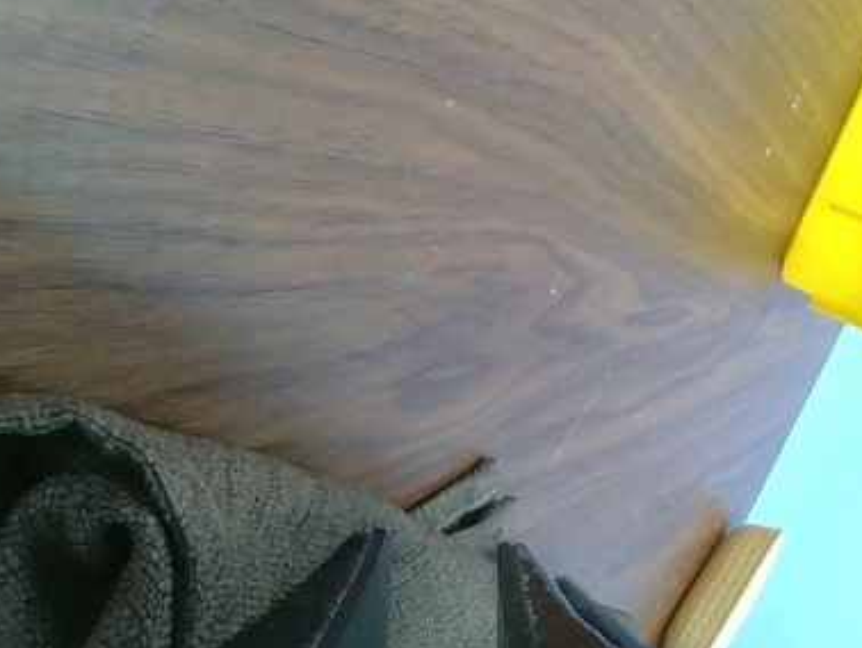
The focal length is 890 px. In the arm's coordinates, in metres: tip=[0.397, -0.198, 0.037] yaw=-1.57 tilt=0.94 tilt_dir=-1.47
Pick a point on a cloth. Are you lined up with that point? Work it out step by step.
Cloth: at (30, 557)
Spot straight below the gripper: (356, 501)
Offset right in the image ≈ -0.051 m
Offset up in the image ≈ 0.040 m, ignoring height (the point only appears below the landing spot because of the viewpoint)
Image right, in the arm's axes = (cos(yaw), sin(yaw)) = (cos(-1.57), sin(-1.57)) = (0.001, -1.000)
Image up, in the arm's axes = (-sin(yaw), cos(yaw)) = (1.000, 0.001)
Move = offset right × image right + offset up × image up = -0.051 × (0.001, -1.000) + 0.040 × (1.000, 0.001) = (0.040, 0.051) m
Goal = tip + move = (0.397, -0.198) + (0.040, 0.051) = (0.437, -0.147) m
Length of the move = √(0.040² + 0.051²) = 0.065 m
Lined up (within 0.02 m)? 0.065 ≥ 0.02, so no
